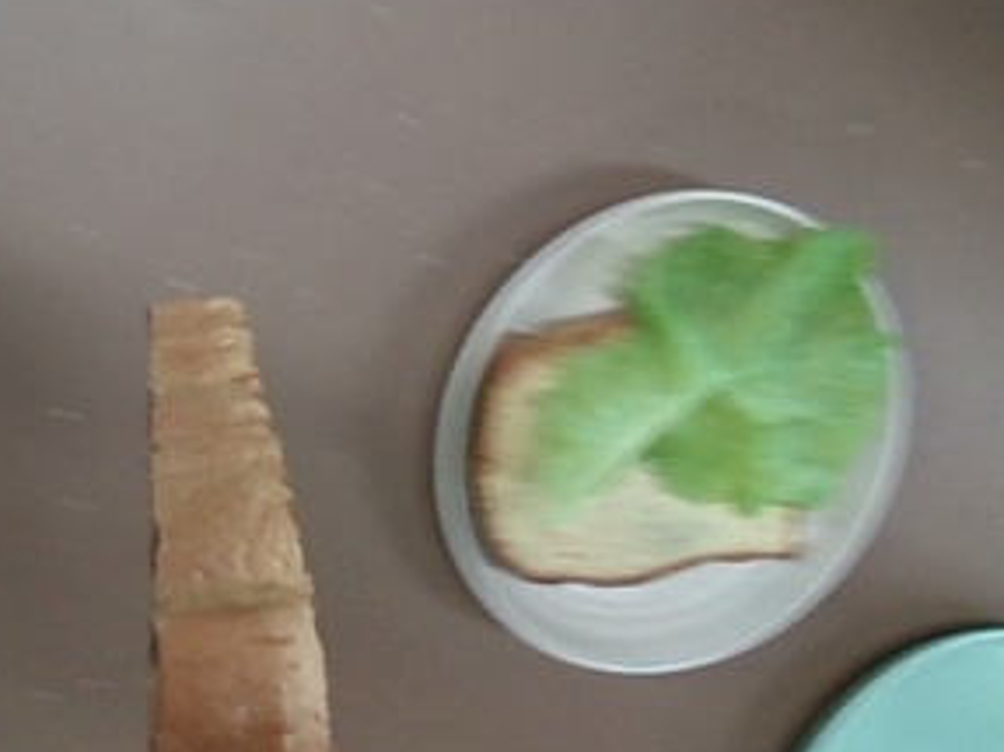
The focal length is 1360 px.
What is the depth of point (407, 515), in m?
0.542
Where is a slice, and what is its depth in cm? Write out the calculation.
Pixel: (239, 704)
Endpoints: (155, 654), (320, 654)
Size in the image = 320 - 155 = 165 px
Actual size ≈ 1.6 cm
Depth = focal length * actual size / size in the image = 1360 * 1.6 / 165 = 13.2 cm
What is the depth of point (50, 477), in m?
0.502
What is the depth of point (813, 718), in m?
0.621
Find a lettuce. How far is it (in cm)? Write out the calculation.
Pixel: (746, 382)
Endpoints: (713, 229), (713, 501)
Size in the image = 501 - 229 = 272 px
Actual size ≈ 10.5 cm
Depth = focal length * actual size / size in the image = 1360 * 10.5 / 272 = 52.5 cm
